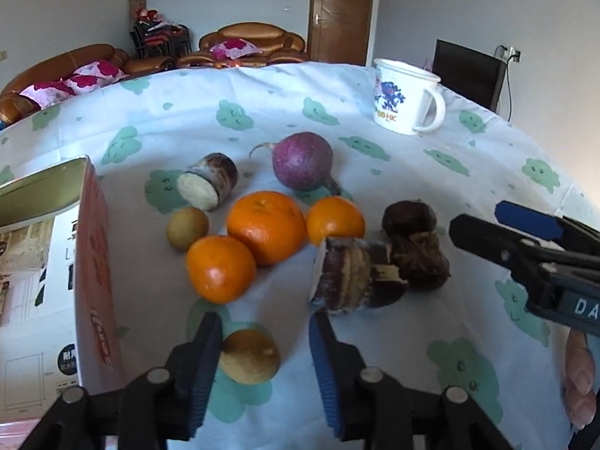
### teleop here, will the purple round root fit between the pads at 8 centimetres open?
Yes

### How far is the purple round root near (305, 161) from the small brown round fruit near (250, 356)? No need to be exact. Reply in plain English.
Approximately 15 centimetres.

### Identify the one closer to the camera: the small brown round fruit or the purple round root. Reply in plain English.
The small brown round fruit is closer to the camera.

